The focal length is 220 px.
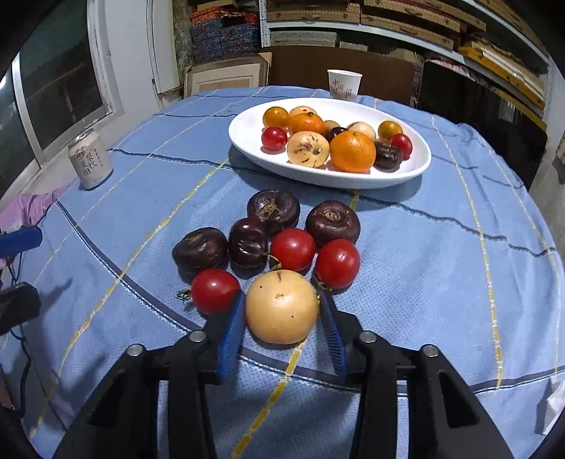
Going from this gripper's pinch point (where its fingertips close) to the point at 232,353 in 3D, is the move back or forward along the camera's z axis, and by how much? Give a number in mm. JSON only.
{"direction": "back", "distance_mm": 49}

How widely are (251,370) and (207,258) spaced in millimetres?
72

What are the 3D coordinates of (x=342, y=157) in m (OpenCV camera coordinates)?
(0.055, -0.080, 0.192)

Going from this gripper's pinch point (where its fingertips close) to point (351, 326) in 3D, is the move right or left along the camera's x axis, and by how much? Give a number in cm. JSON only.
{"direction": "right", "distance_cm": 2.9}

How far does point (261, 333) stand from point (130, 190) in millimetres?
251

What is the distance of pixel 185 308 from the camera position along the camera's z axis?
0.133m

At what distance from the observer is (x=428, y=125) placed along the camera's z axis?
1.203 ft

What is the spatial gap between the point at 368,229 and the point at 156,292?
0.579ft

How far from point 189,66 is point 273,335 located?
173.7 cm

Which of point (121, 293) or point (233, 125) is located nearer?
point (121, 293)

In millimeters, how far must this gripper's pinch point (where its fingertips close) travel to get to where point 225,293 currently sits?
37

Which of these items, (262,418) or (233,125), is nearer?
(262,418)

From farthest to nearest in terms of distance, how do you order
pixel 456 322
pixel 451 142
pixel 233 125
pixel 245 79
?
pixel 245 79 > pixel 451 142 > pixel 233 125 > pixel 456 322

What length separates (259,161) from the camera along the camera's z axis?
0.191m

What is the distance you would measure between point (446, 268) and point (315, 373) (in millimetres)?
134

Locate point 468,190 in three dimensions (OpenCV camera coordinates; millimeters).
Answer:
(253, -69, 213)

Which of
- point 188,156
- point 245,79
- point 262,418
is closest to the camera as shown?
point 262,418

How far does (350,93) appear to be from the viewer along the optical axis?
0.353 metres

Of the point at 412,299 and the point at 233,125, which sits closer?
the point at 412,299

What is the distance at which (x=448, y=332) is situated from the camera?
0.111 m

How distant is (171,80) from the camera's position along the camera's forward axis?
107.5cm

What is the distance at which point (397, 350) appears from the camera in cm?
7.1

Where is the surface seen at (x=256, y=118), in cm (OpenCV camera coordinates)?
(-4.0, -17.7, 27.9)

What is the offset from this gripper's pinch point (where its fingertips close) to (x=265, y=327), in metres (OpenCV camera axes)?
(-0.010, 0.007, -0.025)

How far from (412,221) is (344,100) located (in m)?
0.330

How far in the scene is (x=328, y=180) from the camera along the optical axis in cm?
17.3

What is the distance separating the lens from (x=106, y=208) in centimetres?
20.9
